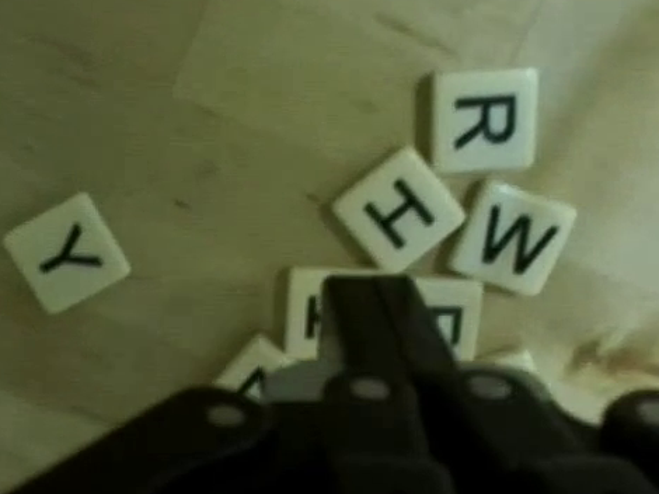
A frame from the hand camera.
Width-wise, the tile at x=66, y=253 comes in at 1.9 cm.
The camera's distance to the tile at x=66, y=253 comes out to 19.8 cm.
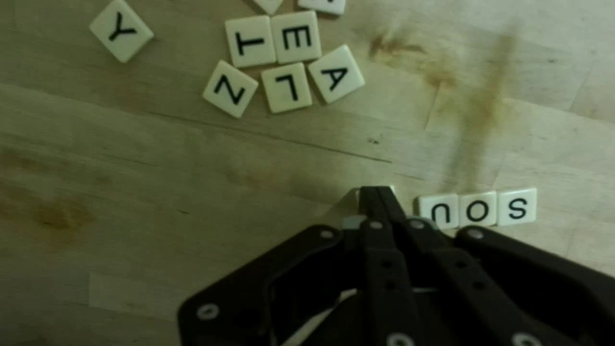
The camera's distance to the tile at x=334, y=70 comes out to 15.0 cm.
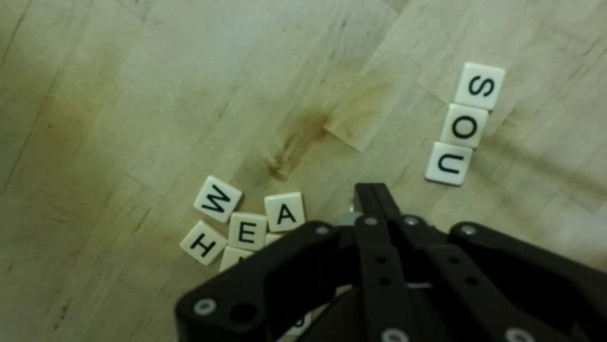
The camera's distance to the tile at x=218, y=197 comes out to 17.4 cm.
